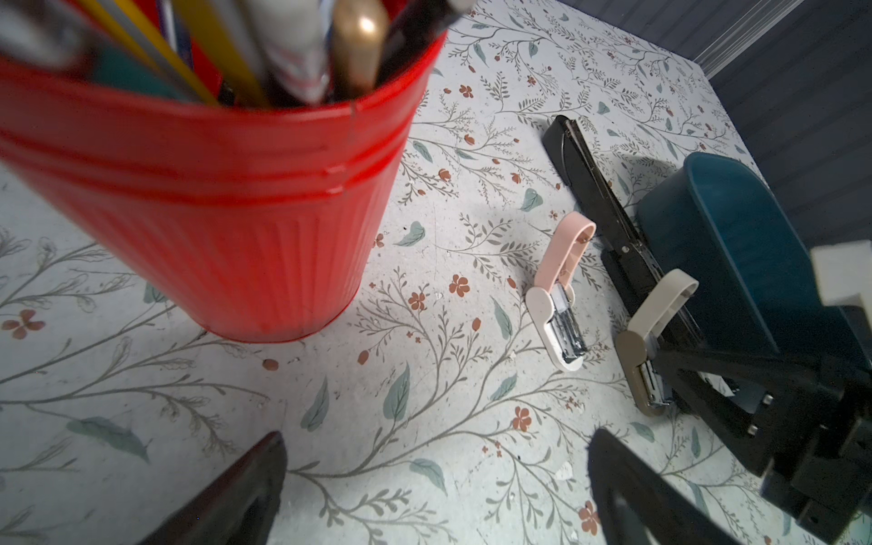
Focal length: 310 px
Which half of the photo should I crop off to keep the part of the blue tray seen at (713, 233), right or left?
left
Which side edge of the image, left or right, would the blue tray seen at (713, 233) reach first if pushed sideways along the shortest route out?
right
